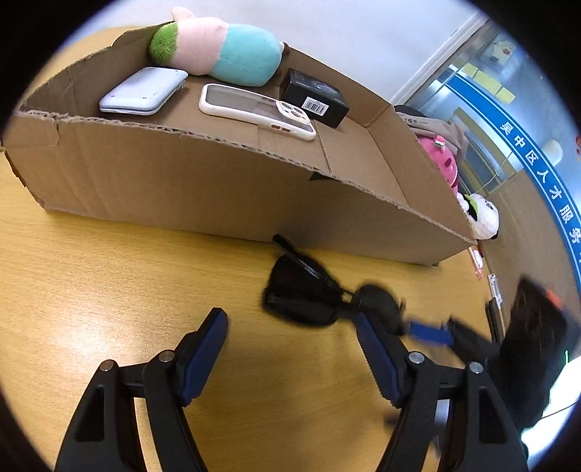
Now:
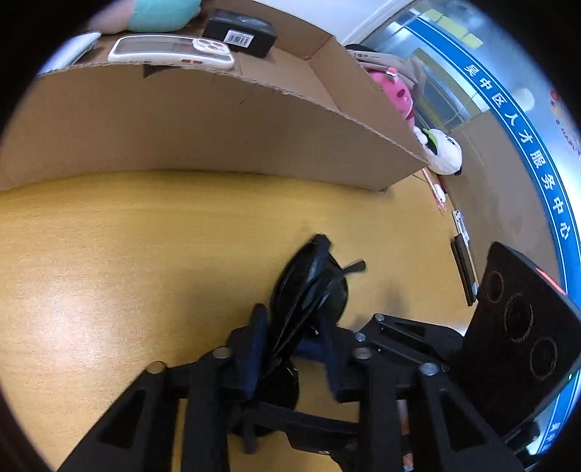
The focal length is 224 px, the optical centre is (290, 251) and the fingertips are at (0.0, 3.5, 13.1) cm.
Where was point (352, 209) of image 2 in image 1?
[411, 283]
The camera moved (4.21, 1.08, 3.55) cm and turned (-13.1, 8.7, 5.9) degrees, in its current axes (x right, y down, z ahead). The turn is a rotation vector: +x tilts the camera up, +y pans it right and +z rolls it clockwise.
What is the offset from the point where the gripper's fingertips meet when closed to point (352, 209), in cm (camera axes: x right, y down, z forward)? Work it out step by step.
Same point in image 1: (411, 283)
Lens distortion: too large to triangulate
Estimated depth ≈ 20.9 cm
Right of the camera ≈ 6.0 cm
Down from the camera ≈ -4.1 cm
Offset = (right, down, depth) - fingertips = (6.0, -4.1, 20.9) - (0.0, 3.5, 13.1) = (6.0, -7.6, 7.8) cm
Is that point where the fingertips would close? no
